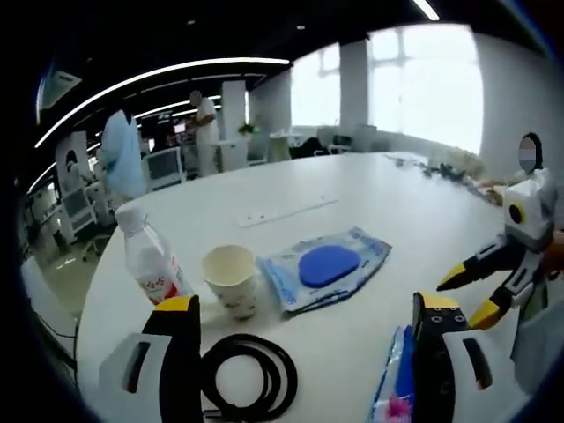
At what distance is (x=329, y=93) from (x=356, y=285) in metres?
3.64

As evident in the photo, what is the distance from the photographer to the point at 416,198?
56.1cm

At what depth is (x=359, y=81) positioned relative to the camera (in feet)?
7.58

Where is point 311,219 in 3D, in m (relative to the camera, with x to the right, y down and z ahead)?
(0.025, 0.006, 0.449)

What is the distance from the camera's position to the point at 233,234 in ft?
1.30

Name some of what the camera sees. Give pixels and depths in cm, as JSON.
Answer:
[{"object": "bottle", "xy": [152, 258], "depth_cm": 13.5}, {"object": "cup", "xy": [231, 277], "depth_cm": 21.9}]

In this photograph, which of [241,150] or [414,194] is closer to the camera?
[414,194]

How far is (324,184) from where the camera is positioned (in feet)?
2.22

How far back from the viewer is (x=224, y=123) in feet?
14.80

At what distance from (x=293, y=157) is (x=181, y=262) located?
101.43 inches

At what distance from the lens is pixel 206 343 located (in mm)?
175

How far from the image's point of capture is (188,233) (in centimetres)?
40.4

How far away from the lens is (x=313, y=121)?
355.0cm

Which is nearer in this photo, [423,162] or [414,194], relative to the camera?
[414,194]

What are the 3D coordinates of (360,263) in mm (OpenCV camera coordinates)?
(101, 79, 300)

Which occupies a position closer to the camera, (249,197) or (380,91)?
(249,197)

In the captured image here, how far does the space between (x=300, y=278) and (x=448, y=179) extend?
1085 millimetres

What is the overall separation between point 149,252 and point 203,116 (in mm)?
2274
